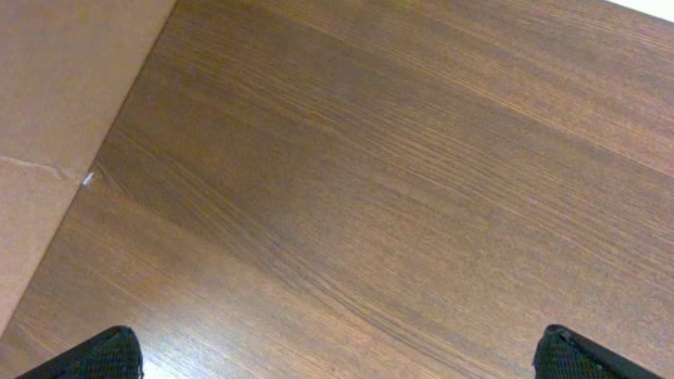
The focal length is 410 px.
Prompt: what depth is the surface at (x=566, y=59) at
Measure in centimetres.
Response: 42.8 centimetres

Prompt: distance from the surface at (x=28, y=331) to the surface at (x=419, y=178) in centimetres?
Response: 50.5 centimetres

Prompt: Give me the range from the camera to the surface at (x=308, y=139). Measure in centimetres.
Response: 46.6 centimetres

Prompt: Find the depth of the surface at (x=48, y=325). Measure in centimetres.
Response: 49.0 centimetres

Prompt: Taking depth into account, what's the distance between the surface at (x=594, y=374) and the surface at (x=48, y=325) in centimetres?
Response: 59.1 centimetres

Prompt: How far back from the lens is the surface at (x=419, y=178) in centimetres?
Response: 43.6 centimetres

